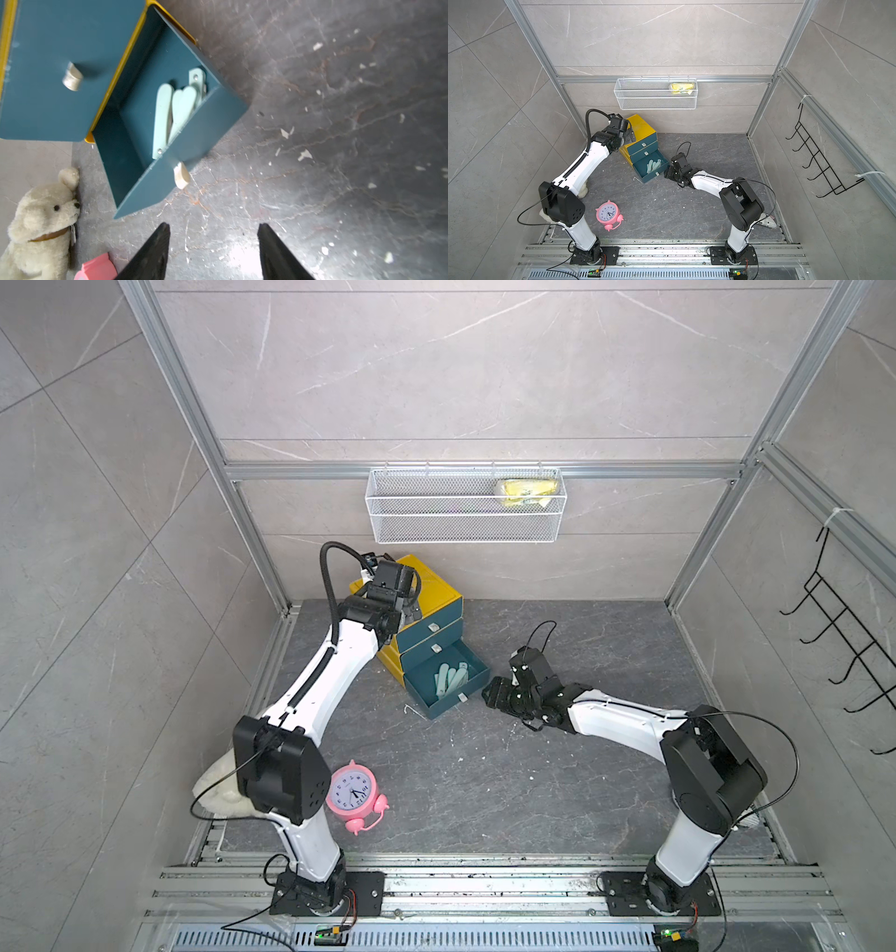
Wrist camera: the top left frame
Distance from the fingertips to the cream plush toy @ x=41, y=223: 17.5 inches.
